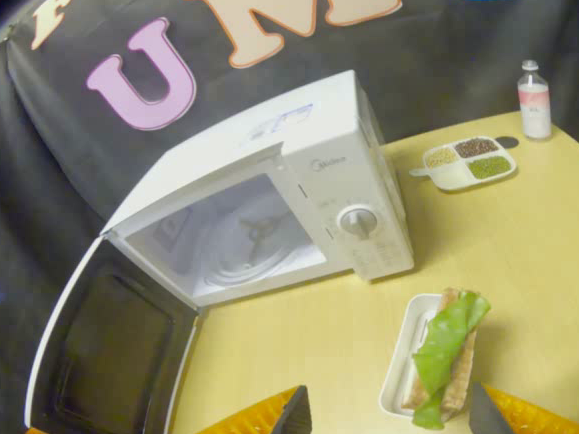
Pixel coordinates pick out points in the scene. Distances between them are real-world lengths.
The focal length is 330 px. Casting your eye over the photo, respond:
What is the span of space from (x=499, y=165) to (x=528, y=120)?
137mm

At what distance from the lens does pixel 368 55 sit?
1.849ft

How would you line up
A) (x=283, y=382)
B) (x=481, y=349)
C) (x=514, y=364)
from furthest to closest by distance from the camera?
1. (x=283, y=382)
2. (x=481, y=349)
3. (x=514, y=364)

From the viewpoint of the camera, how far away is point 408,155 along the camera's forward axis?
0.628 m

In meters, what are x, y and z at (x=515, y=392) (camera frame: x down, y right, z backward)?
(0.201, 0.218, -0.216)

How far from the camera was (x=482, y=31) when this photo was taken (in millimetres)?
472

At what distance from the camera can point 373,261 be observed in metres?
0.403

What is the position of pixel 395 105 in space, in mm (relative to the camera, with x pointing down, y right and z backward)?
(-281, 209, -631)

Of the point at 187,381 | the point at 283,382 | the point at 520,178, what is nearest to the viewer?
the point at 283,382

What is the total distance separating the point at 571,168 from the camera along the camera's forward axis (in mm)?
382

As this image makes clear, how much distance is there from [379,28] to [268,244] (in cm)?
51.8

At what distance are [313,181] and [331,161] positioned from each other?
32 mm

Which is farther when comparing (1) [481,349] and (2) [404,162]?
(2) [404,162]

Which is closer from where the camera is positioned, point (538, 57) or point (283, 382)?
point (283, 382)

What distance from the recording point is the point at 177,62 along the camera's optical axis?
1.974 feet

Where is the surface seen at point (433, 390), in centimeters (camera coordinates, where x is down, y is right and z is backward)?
(13.7, 9.3, -17.4)

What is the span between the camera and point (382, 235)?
14.56 inches

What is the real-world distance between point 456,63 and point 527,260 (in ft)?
1.617

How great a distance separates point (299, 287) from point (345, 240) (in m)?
0.167

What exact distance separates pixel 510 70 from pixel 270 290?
2.351 ft

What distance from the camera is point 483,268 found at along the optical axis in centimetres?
35.2

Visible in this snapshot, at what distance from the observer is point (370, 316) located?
0.394 metres
